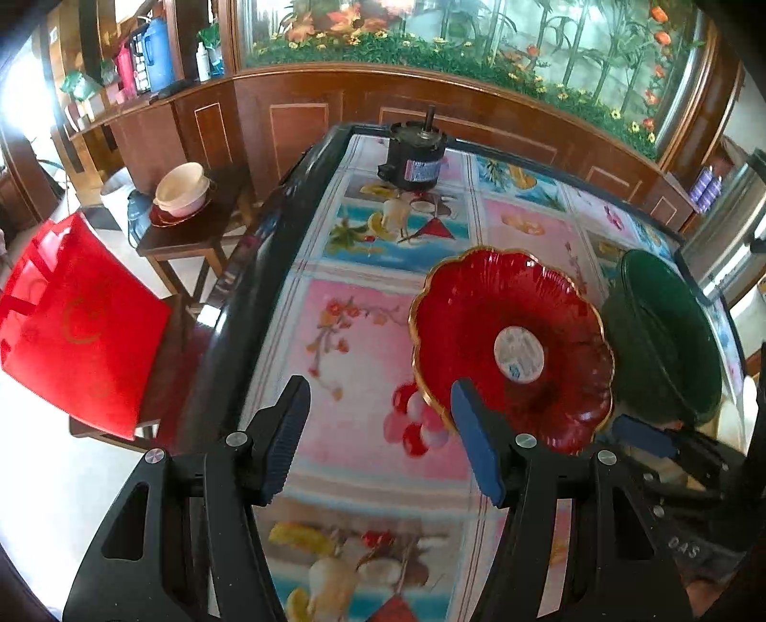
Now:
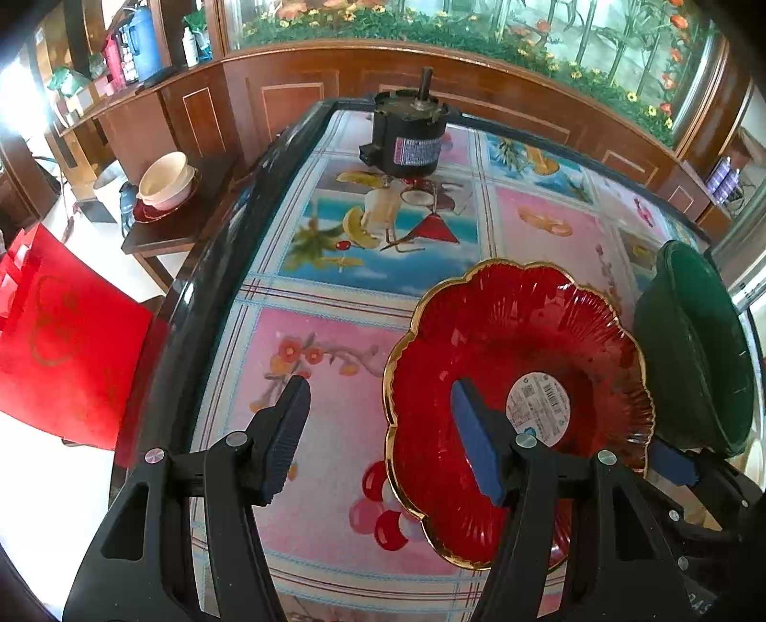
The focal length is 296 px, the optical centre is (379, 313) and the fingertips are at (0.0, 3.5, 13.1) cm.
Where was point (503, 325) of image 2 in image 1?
[489, 290]
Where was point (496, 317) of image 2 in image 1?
[484, 285]
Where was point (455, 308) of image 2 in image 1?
[454, 277]
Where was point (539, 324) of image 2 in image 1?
[515, 292]
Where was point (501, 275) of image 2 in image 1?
[486, 257]
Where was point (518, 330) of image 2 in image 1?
[500, 294]
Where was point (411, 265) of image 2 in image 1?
[420, 253]
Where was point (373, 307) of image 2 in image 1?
[395, 280]
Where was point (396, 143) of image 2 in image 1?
[406, 164]
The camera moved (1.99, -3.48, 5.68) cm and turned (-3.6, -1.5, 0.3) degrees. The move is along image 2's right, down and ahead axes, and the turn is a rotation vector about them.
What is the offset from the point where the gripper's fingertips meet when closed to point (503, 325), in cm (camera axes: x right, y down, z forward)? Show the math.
Same point in image 1: (489, 290)
Lens distortion: small
Without the rotation = (489, 290) rotated by (3.6, 1.5, -0.3) degrees = (499, 270)
Parallax in y = 270 − 325 = -55 px
Pixels from centre = 270 − 313 = -43 px
Depth = (focal length × move down − pixels from centre × move ahead) ÷ parallax = (296 × (-3.48) − (-43) × 5.68) ÷ (-55) = (-1030.08 − (-244.24)) ÷ (-55) = -785.84 ÷ (-55) = 14.3 cm
Right of the camera ≈ 6.4 cm
Down from the camera ≈ 0.6 cm
Offset = (right, down, depth) − fingertips = (6.4, 0.6, 14.3) − (0.0, 3.5, 13.1) = (6.4, -2.9, 1.2) cm
Between the fingers? no
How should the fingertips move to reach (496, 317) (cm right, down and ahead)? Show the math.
Same point in image 1: (484, 285)
Lens distortion: small
Without the rotation = (484, 285) rotated by (3.6, 1.5, -0.3) degrees = (494, 265)
Parallax in y = 265 − 317 = -52 px
Pixels from centre = 265 − 313 = -48 px
Depth = (focal length × move down − pixels from centre × move ahead) ÷ parallax = (296 × (-3.48) − (-48) × 5.68) ÷ (-52) = (-1030.08 − (-272.64)) ÷ (-52) = -757.44 ÷ (-52) = 14.6 cm
Right of the camera ≈ 6.1 cm
Down from the camera ≈ 0.3 cm
Offset = (right, down, depth) − fingertips = (6.1, 0.3, 14.6) − (0.0, 3.5, 13.1) = (6.1, -3.2, 1.5) cm
Between the fingers? no
